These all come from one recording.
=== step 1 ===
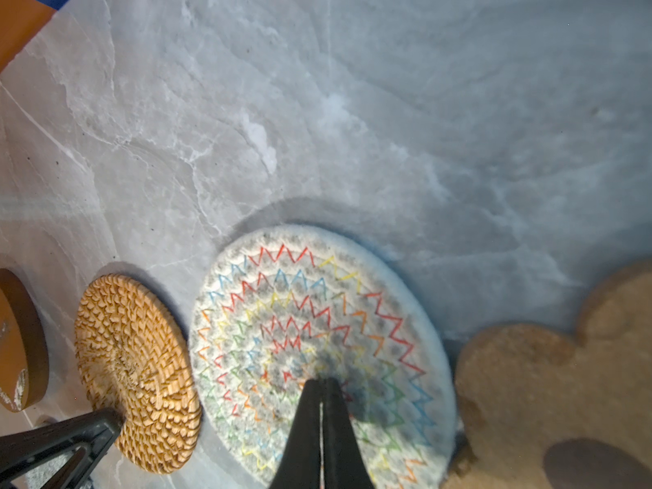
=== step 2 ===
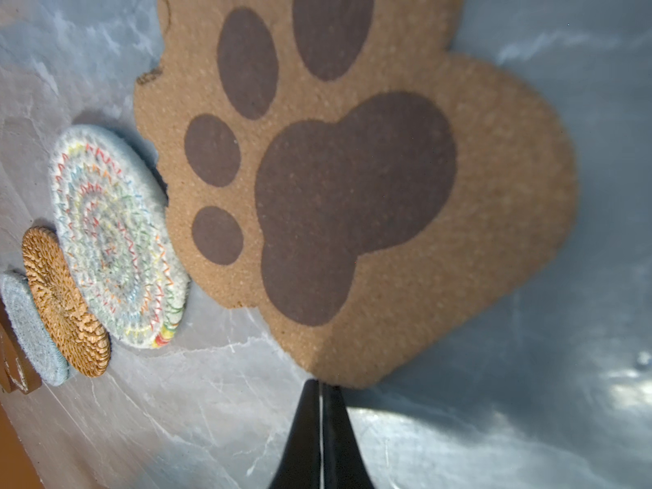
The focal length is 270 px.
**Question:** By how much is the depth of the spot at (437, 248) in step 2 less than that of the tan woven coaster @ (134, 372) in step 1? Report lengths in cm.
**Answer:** 9.1 cm

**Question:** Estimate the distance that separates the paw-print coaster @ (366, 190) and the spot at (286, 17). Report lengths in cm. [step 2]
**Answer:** 4.2 cm

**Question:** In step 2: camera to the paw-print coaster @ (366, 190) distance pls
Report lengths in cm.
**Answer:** 6.5 cm

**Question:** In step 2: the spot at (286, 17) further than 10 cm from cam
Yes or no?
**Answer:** no

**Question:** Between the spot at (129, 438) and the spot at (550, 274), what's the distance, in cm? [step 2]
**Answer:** 29.3 cm

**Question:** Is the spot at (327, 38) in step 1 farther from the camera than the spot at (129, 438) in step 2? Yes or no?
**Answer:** no

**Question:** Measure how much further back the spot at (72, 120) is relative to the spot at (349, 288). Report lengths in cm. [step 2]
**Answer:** 5.8 cm

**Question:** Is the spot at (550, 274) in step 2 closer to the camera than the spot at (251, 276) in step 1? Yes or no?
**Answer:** yes

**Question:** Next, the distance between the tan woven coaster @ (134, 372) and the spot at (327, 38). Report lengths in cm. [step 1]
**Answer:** 17.9 cm

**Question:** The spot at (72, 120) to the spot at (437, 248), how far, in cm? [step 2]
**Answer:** 17.7 cm

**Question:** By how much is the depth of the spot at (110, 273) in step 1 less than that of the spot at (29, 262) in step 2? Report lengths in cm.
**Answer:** 4.7 cm

